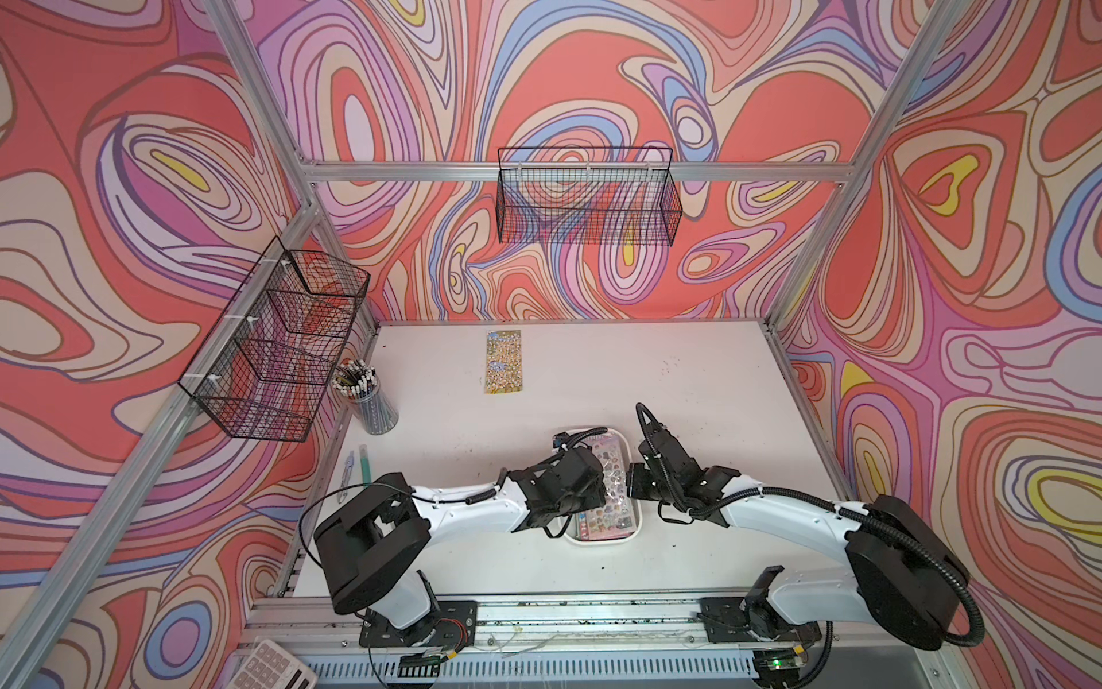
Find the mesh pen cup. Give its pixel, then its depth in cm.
(379, 417), 95.7 cm
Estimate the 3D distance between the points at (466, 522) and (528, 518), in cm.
11.6
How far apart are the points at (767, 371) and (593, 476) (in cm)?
69.7
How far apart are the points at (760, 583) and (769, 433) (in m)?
0.41
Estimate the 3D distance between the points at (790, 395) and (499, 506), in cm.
85.4
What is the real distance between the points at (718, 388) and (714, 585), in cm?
47.5
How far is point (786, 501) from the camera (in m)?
0.54
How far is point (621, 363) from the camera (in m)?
1.13
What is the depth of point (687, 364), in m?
1.13
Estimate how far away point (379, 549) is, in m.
0.44
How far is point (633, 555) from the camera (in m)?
0.83
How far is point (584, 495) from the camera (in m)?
0.74
